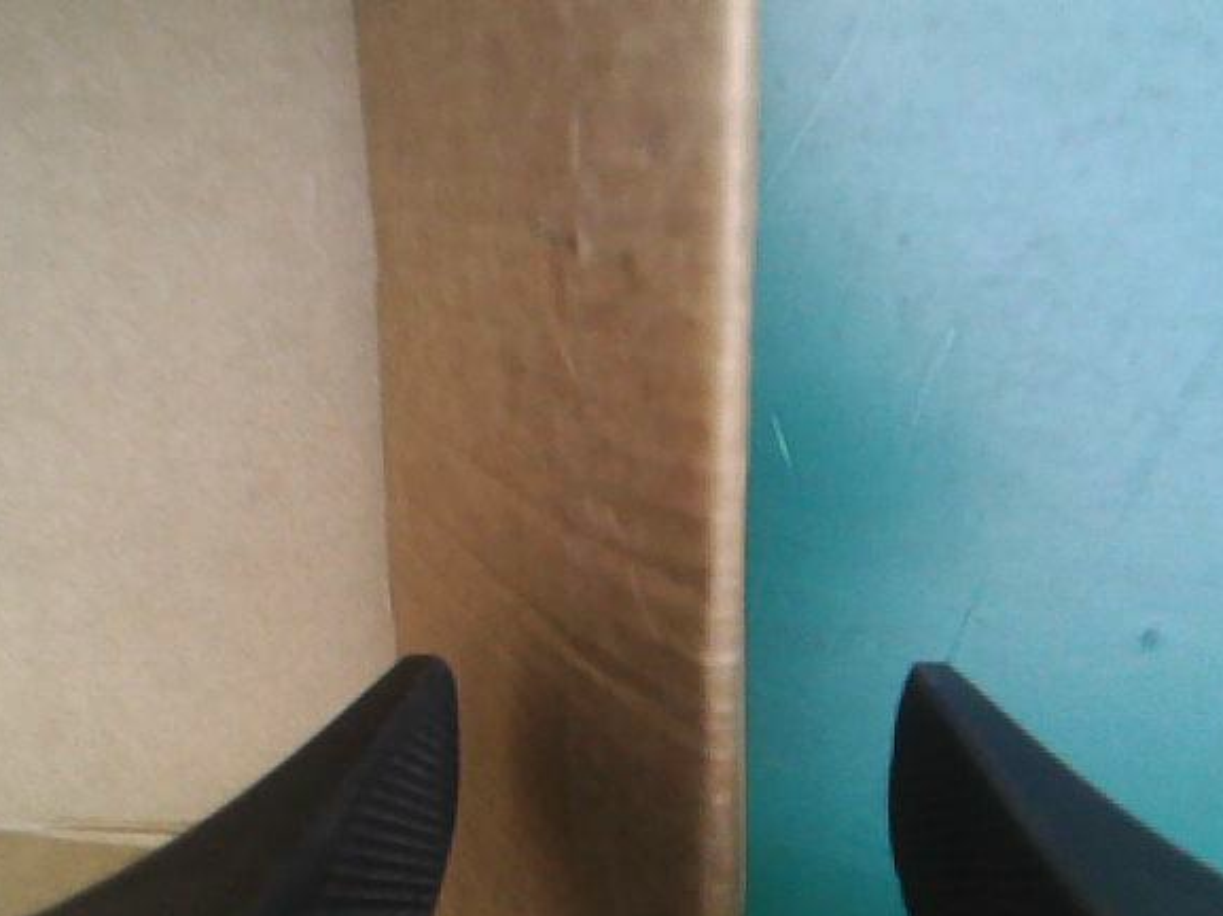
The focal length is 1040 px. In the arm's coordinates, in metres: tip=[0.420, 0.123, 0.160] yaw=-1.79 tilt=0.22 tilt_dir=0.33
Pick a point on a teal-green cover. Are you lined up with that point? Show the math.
Teal-green cover: at (1050, 401)
Going straight down, the gripper lands at: (715, 565)
Gap right in the image ~ 0.059 m
Gap up in the image ~ 0.031 m
Image right, in the arm's axes = (cos(yaw), sin(yaw)) = (cos(-1.79), sin(-1.79)) = (-0.217, -0.976)
Image up, in the arm's axes = (-sin(yaw), cos(yaw)) = (0.976, -0.217)
Move = gap right * image right + gap up * image up = 0.059 * (-0.217, -0.976) + 0.031 * (0.976, -0.217) = (0.017, -0.064) m
New position = tip + move = (0.420, 0.123) + (0.017, -0.064) = (0.437, 0.059) m
Length of the move = sqrt(0.017**2 + (-0.064)**2) = 0.066 m
Lined up (within 0.02 m)? 0.066 >= 0.02, so no
